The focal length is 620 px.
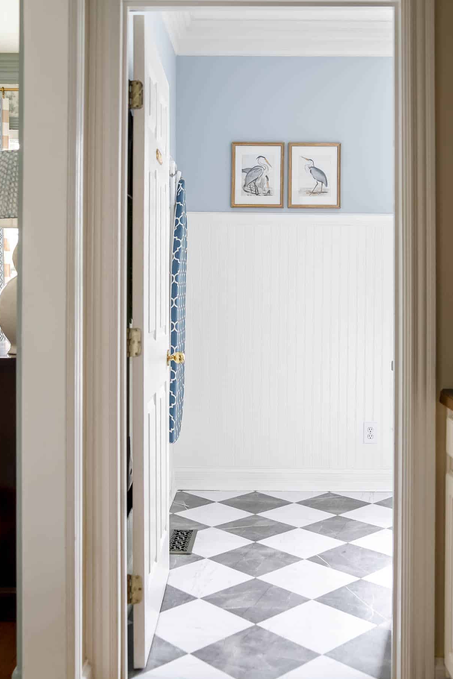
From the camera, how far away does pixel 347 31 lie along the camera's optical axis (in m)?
3.59

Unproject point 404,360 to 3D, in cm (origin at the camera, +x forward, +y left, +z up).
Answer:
(183, -52, -6)

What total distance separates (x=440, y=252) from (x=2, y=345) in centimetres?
188

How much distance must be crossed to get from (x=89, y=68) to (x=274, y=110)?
7.05 feet

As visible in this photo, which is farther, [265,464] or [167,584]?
[265,464]

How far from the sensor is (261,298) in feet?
12.3

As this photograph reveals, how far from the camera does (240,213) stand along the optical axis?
146 inches

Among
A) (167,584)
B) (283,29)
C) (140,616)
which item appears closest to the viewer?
(140,616)

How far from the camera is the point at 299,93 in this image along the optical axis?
3.70 m

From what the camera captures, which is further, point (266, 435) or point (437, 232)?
point (266, 435)

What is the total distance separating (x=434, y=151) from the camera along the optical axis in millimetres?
1792

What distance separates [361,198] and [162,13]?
1.54m

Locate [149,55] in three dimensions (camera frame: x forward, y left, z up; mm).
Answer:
(2034, 255, 947)

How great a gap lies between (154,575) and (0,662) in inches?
22.1

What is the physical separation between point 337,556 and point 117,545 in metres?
1.38

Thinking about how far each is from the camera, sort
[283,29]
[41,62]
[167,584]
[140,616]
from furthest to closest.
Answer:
[283,29] > [167,584] > [140,616] > [41,62]

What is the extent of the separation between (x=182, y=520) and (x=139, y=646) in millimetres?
1318

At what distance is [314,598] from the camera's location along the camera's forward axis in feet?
8.11

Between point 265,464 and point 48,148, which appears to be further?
point 265,464

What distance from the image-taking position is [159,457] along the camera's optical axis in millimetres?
2383

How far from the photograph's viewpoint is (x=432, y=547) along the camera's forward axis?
183 cm

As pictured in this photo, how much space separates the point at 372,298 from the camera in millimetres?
3762

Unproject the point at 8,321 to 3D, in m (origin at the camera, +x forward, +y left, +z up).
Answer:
(2.14, 0.76, 0.06)
